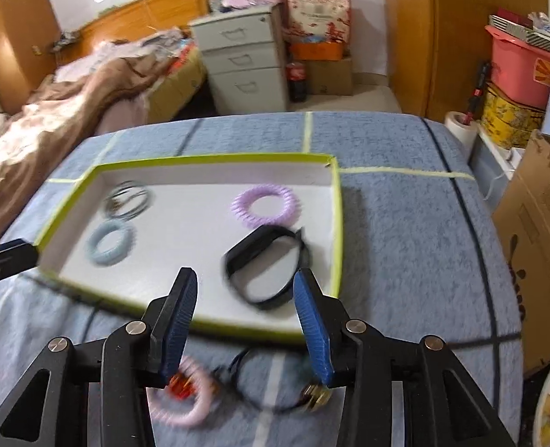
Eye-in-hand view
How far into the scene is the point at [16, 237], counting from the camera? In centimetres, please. 24.9 cm
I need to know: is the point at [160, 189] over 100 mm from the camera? Yep
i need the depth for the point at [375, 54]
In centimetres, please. 135.5 cm
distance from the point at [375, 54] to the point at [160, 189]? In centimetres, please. 165.6 cm
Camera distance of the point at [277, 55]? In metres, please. 1.090 m
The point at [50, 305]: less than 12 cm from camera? Nope
